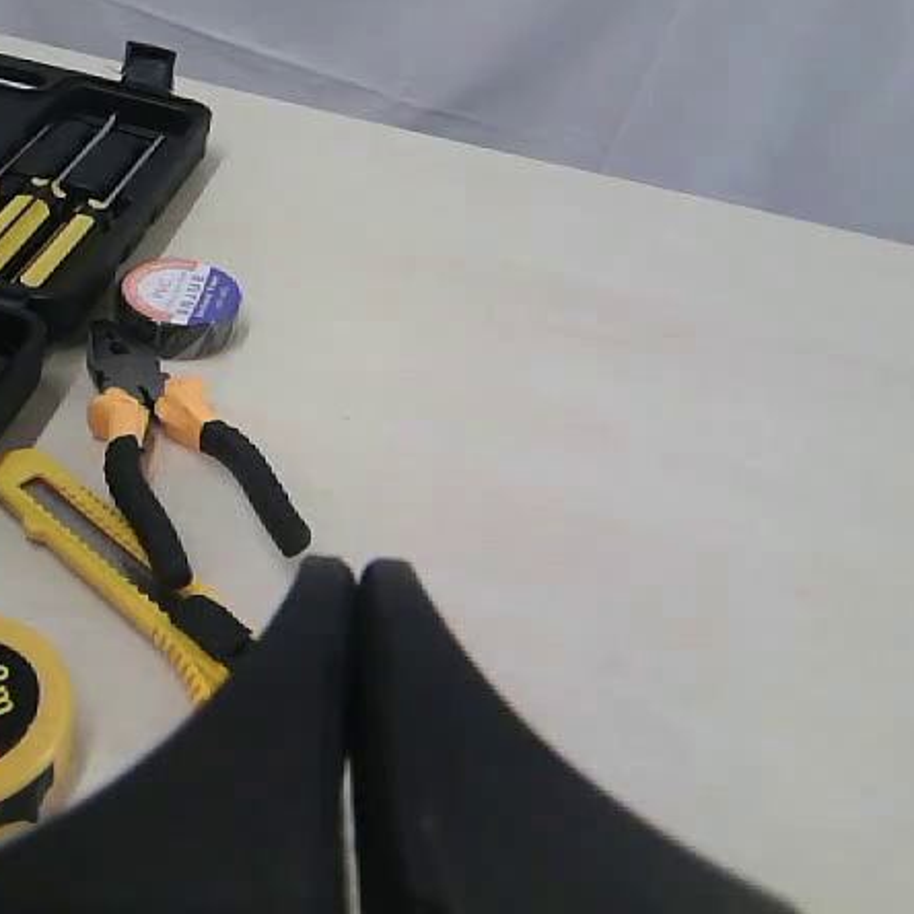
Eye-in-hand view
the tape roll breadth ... 5.1 centimetres
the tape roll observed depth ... 42.7 centimetres
